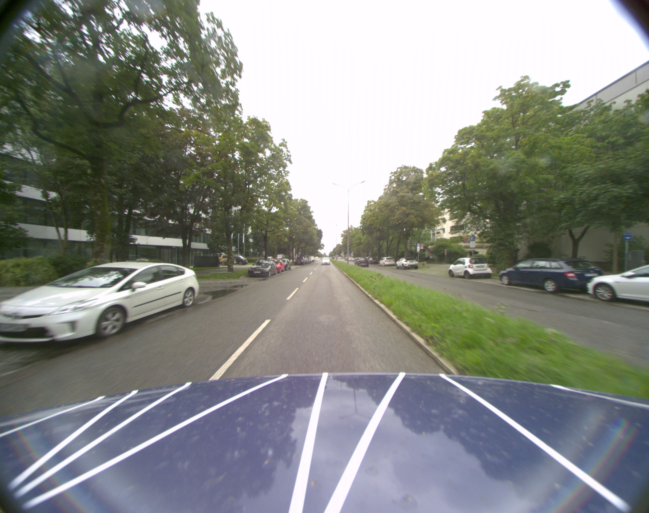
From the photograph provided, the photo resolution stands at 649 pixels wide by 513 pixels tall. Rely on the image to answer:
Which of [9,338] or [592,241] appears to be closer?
[9,338]

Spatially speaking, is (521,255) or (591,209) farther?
(521,255)

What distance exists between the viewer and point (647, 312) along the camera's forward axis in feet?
22.8

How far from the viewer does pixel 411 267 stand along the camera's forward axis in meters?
28.0

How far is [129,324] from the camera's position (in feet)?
17.3

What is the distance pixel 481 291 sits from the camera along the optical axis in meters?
11.0

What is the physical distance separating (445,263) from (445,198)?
2183cm

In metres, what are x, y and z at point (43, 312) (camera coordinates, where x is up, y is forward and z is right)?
(-0.98, 4.15, -5.14)

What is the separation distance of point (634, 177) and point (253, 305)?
15168 mm

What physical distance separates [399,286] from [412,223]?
25.8 metres

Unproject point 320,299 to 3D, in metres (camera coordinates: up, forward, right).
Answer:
(-1.57, 8.94, -0.20)

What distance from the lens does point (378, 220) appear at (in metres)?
39.0

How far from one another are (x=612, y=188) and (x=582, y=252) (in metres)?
16.1

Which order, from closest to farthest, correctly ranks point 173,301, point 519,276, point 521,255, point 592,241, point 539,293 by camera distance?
point 173,301 < point 539,293 < point 519,276 < point 592,241 < point 521,255

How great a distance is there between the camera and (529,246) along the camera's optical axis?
24.1 metres

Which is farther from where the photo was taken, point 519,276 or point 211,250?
point 211,250

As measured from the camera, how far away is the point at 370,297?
8.22 m

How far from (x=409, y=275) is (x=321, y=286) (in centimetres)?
1053

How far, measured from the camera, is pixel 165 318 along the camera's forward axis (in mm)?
6643

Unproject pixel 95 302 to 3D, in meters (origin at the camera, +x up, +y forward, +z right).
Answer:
(-0.88, 4.61, -4.67)

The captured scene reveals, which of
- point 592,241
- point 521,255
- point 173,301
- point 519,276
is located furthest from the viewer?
point 521,255

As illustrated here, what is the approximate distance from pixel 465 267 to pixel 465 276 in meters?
0.62

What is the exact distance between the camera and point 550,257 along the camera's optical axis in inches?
893
